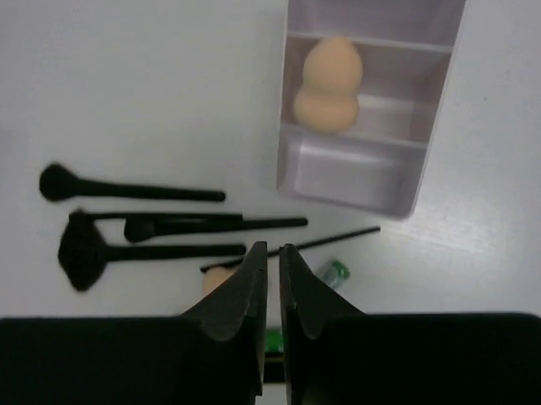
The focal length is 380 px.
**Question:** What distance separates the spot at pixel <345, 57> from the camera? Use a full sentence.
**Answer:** The depth at the spot at pixel <345, 57> is 7.9 inches.

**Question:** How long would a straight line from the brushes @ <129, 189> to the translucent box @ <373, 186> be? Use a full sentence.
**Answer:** Between the brushes @ <129, 189> and the translucent box @ <373, 186>, the distance is 8.8 inches.

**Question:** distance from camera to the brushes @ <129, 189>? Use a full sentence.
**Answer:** In this image, the depth of the brushes @ <129, 189> is roughly 14.2 inches.

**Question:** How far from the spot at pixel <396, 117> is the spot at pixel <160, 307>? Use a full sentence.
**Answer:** The straight-line distance between the spot at pixel <160, 307> and the spot at pixel <396, 117> is 10.7 inches.

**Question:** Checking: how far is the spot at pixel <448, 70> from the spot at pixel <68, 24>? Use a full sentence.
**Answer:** The actual distance between the spot at pixel <448, 70> and the spot at pixel <68, 24> is close to 14.2 inches.

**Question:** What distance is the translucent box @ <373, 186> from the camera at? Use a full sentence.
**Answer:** Measured from the camera, the translucent box @ <373, 186> is 12.3 inches away.

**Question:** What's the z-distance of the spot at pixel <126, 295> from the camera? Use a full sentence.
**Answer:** The spot at pixel <126, 295> is at a depth of 14.4 inches.

